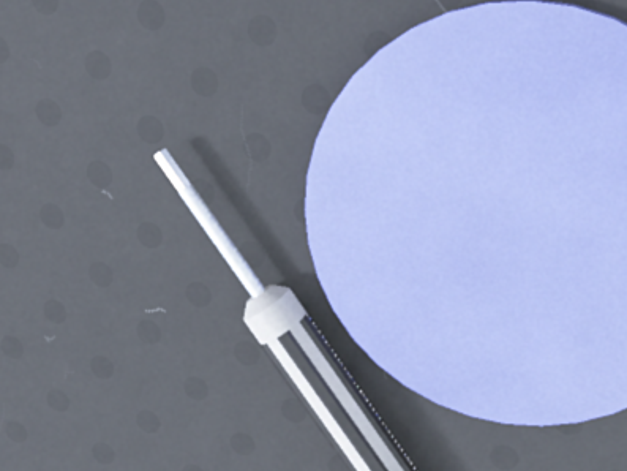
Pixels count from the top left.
What's the length of the vector from point (x=491, y=264) to the screwdriver @ (x=327, y=389)? Use a full sentence. The Euclidean distance from point (x=491, y=264) to the screwdriver @ (x=327, y=389) measures 2 in.
Between point (x=21, y=356) and the coaster @ (x=529, y=212), what's the distance? Use a full sentence. Point (x=21, y=356) and the coaster @ (x=529, y=212) are 6 in apart.
Say the depth of the coaster @ (x=529, y=212). Use a full sentence. The coaster @ (x=529, y=212) is at a depth of 8 in.
What's the camera's distance to the screwdriver @ (x=327, y=389)? Use a full sentence. Looking through the camera, the screwdriver @ (x=327, y=389) is about 9 in away.
How far is point (x=308, y=226) from where the picture was taken? Use a full sentence. The distance from the camera to point (x=308, y=226) is 9 in.
I need the actual distance from point (x=308, y=226) to point (x=176, y=365), not the on-screen one. Use a full sentence. Measured point to point, point (x=308, y=226) and point (x=176, y=365) are 2 in apart.
Is point (x=491, y=264) more than 20 in from where the picture was taken? No.
What distance is point (x=210, y=11) from the camera at? Use a full sentence. The distance from the camera to point (x=210, y=11) is 9 in.
